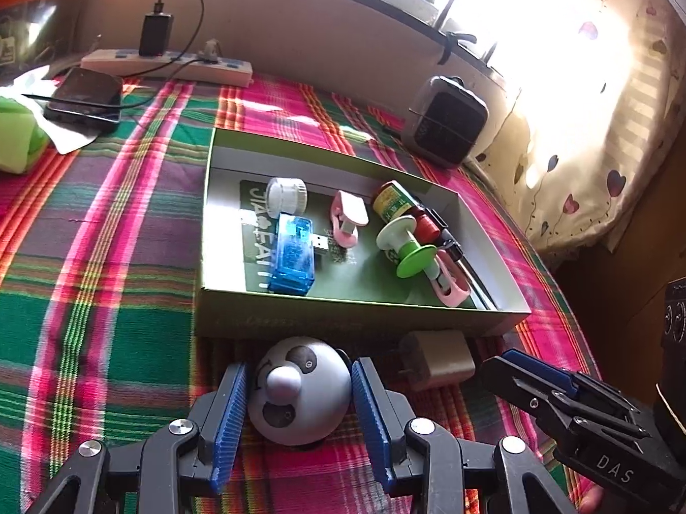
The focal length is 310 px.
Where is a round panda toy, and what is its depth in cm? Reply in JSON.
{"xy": [299, 398], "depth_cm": 10.6}
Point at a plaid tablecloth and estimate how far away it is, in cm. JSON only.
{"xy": [45, 322], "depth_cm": 11.1}
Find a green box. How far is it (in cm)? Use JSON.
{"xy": [350, 317], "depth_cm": 14.0}
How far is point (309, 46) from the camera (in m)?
0.44
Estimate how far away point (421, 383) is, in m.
0.15
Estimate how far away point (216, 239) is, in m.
0.17
